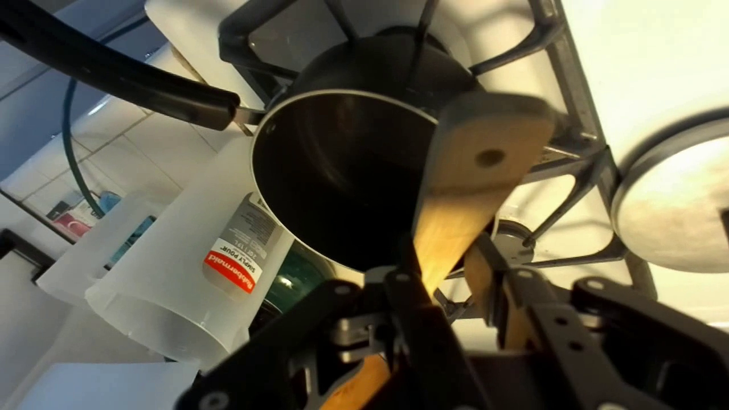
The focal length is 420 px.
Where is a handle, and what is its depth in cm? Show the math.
Location: (196, 103)
Edge pixels: (103, 90), (119, 53)
Span in the image = sqrt((119 - 103)^2 + (90 - 53)^2) = 40 px
Real span ≈ 2.5 cm
Depth = focal length * real span / span in the image = 420 * 2.5 / 40 = 26.2 cm
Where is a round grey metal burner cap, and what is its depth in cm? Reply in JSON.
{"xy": [512, 232], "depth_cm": 45.4}
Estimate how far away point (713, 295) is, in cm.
43.1
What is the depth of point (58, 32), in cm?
24.2
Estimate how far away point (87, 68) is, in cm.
24.9
